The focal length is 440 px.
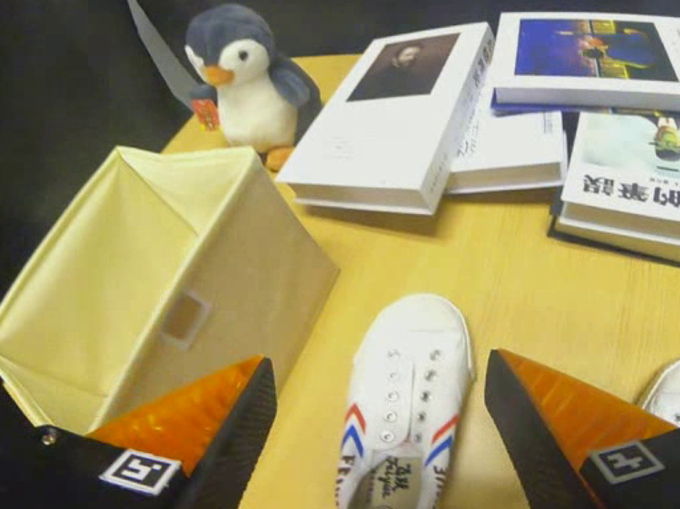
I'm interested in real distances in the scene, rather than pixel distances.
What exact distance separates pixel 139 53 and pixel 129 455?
112.8 cm

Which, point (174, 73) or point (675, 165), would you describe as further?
point (174, 73)

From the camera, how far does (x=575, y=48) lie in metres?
0.323

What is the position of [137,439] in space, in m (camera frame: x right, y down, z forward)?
(-0.053, 0.057, 0.096)

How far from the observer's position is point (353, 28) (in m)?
0.665

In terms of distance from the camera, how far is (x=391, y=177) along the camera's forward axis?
33.2 centimetres

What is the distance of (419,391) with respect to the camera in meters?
0.284

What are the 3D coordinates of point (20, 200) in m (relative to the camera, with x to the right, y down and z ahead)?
(-0.739, -0.105, 0.804)

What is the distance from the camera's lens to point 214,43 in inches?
15.29

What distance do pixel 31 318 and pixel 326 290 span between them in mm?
277

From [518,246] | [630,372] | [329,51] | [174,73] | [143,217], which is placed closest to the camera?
[630,372]

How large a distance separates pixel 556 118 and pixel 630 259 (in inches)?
5.81

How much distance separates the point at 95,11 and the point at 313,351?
1002mm

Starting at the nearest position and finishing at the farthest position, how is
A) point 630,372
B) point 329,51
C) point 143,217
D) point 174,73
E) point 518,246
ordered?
1. point 630,372
2. point 518,246
3. point 143,217
4. point 329,51
5. point 174,73

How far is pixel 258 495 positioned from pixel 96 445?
287 millimetres

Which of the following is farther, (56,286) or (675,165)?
(56,286)

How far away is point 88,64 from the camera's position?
815 mm

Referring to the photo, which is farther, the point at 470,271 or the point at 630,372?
the point at 470,271

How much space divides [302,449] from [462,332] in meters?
0.165

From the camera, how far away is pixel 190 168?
332 mm

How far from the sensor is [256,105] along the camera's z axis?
471 mm

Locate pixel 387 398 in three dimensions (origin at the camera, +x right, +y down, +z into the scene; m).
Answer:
(0.031, 0.116, 0.289)

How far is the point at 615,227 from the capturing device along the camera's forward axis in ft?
0.875
